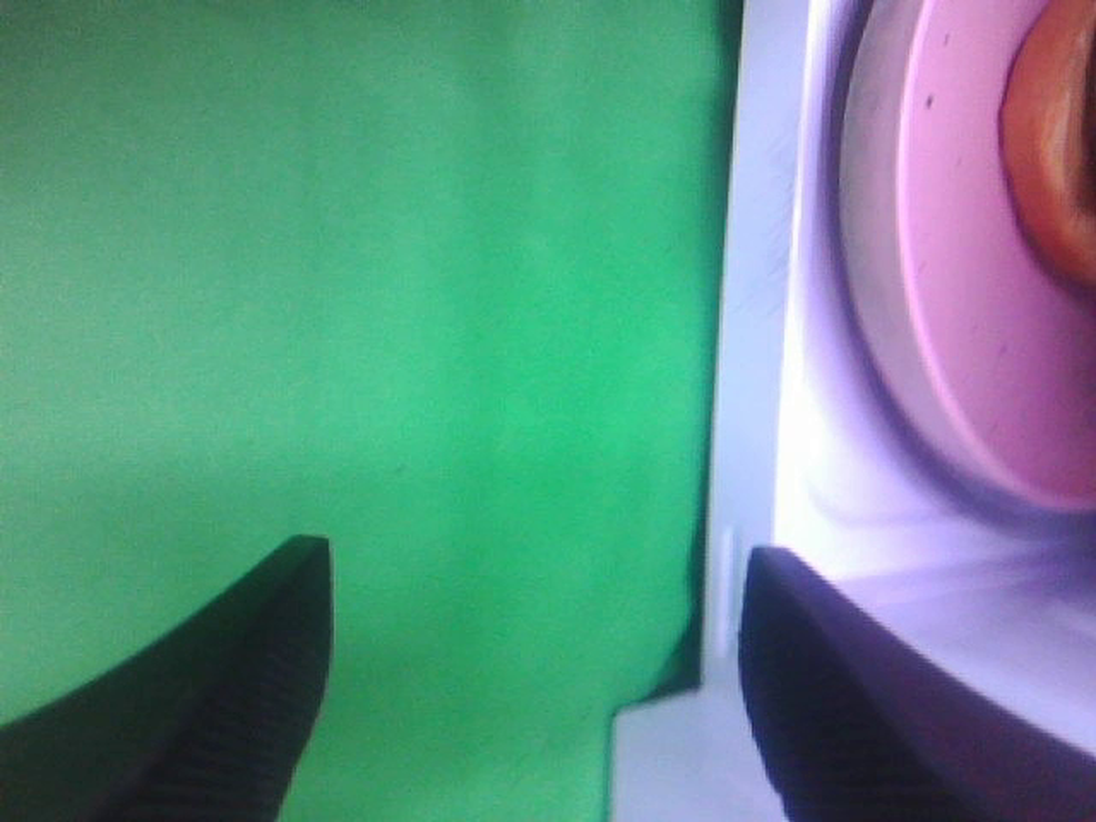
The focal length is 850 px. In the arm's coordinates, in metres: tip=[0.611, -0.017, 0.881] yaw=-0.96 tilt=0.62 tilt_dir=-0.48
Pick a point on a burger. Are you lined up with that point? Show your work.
Burger: pixel (1066, 153)
Spot straight below the gripper: (292, 467)
Error right in the picture ~ 0.208 m
Error up in the picture ~ 0.088 m
Picture right, in the arm's axes = (cos(yaw), sin(yaw)) = (cos(-0.96), sin(-0.96)) = (0.574, -0.819)
Picture up, in the arm's axes = (-sin(yaw), cos(yaw)) = (0.819, 0.574)
Move = error right * picture right + error up * picture up = 0.208 * (0.574, -0.819) + 0.088 * (0.819, 0.574) = (0.191, -0.120) m
Target = tip + move = (0.611, -0.017) + (0.191, -0.120) = (0.802, -0.137) m
Distance to move = sqrt(0.191**2 + (-0.120)**2) = 0.226 m
Lined up (within 0.02 m)? 0.226 >= 0.02, so no
